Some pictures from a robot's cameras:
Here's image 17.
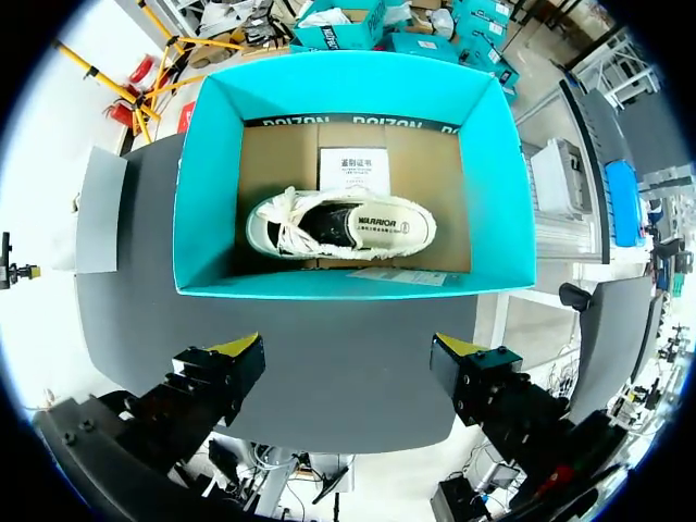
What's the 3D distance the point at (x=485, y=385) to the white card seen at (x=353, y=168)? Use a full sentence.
Between the point at (x=485, y=385) and the white card seen at (x=353, y=168), the distance is 34.5 cm.
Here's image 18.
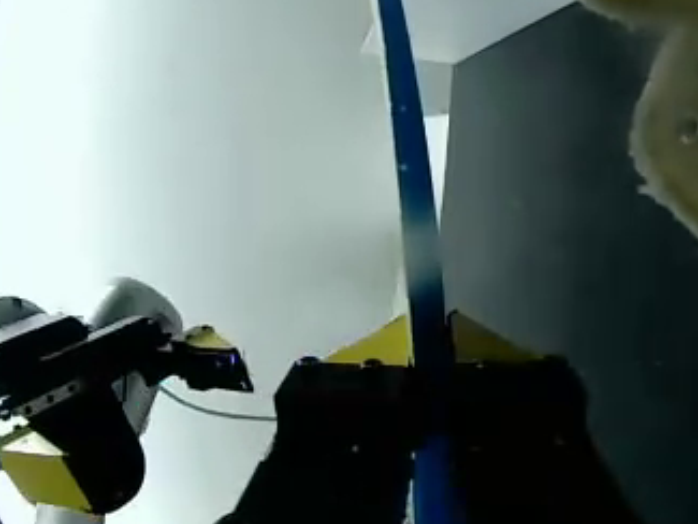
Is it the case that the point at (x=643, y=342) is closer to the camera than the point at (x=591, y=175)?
Yep.
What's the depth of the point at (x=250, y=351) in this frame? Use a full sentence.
The camera is separated from the point at (x=250, y=351) by 161.6 cm.
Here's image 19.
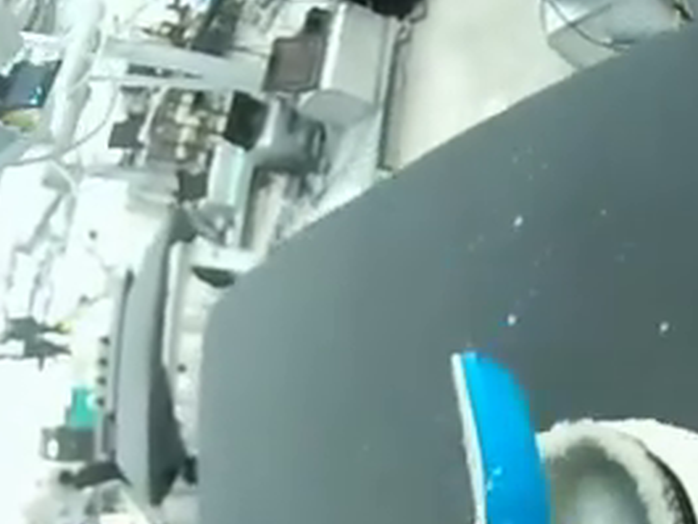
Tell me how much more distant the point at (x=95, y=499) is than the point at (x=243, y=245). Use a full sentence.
The extra depth of the point at (x=95, y=499) over the point at (x=243, y=245) is 144.7 cm.
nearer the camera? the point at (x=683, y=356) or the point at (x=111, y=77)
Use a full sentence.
Of the point at (x=683, y=356) and the point at (x=111, y=77), the one in front from the camera's view is the point at (x=683, y=356).
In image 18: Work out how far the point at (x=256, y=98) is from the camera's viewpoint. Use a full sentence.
The range from the camera to the point at (x=256, y=98) is 135.4 cm.
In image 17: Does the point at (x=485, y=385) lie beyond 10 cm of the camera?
Nope.
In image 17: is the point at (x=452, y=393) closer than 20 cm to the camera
Yep.
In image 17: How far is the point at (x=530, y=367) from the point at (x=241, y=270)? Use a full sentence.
The straight-line distance between the point at (x=530, y=367) and the point at (x=241, y=270) is 166.4 cm.
